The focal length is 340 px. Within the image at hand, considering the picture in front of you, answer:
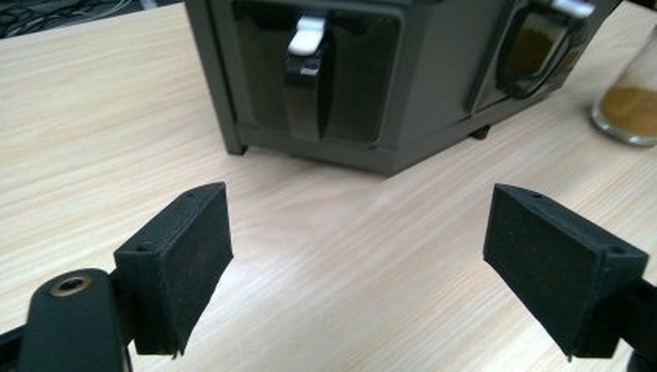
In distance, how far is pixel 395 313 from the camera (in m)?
0.168

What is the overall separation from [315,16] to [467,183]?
0.148 meters

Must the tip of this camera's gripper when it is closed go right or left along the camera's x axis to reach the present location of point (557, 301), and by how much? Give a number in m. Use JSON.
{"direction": "right", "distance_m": 0.041}

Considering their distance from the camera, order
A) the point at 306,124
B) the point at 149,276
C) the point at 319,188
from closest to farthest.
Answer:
the point at 149,276 → the point at 306,124 → the point at 319,188

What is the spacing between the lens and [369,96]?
17.0cm

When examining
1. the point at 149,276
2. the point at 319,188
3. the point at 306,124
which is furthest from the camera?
the point at 319,188

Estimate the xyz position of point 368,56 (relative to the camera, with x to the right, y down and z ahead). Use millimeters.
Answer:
(18, -60, 155)

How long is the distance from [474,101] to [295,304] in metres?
0.161

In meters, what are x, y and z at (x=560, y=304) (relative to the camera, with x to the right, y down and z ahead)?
(0.050, 0.026, 0.073)

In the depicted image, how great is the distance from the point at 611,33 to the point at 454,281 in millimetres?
395

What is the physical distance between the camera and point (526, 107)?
27.9 centimetres

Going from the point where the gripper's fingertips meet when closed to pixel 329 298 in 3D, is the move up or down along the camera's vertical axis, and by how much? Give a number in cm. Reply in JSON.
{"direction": "down", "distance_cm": 5.0}

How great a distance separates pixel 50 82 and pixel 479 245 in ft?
1.159

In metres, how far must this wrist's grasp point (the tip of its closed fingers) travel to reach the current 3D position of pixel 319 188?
0.106

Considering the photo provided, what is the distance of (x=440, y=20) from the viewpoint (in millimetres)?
148

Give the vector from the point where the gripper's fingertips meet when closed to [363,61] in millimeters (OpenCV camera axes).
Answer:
(7, -66, 43)

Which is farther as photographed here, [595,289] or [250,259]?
[250,259]

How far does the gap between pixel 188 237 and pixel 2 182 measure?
8.65 inches

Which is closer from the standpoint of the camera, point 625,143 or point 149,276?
point 149,276

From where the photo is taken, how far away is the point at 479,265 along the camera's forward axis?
0.611 feet

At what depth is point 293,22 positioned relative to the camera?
14.5 cm

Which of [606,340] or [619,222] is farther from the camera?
[619,222]

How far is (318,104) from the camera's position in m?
0.147

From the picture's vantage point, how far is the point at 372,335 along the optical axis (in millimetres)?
161

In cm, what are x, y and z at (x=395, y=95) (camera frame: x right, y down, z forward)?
(3.4, -4.6, 17.0)

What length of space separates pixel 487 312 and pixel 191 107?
0.808 feet

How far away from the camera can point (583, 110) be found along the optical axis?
11.17 inches
